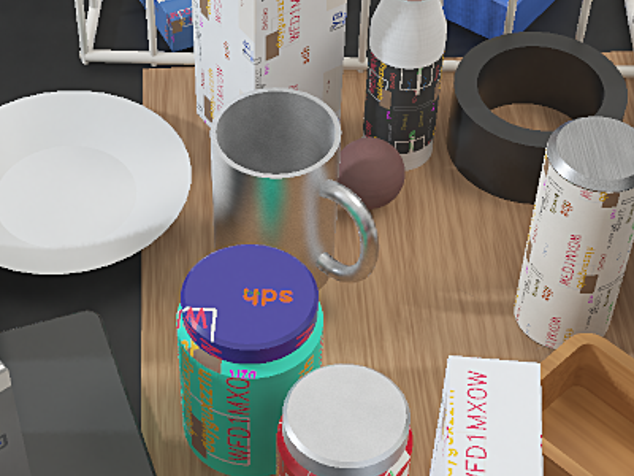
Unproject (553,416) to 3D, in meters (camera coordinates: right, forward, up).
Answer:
(0.126, 0.786, -0.095)

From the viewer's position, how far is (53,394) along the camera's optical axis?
2.554 ft

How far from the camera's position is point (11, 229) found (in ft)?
2.83

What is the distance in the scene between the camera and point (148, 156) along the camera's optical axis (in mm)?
898

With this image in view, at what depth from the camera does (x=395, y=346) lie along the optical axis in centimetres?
81.8

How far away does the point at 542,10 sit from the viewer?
3.328 feet

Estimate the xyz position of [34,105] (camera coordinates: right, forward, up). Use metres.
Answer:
(-0.178, 0.917, 0.084)

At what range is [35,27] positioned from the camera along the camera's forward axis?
3.271ft

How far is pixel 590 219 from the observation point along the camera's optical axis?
737mm

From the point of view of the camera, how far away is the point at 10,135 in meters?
0.91

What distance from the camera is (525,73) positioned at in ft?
3.07
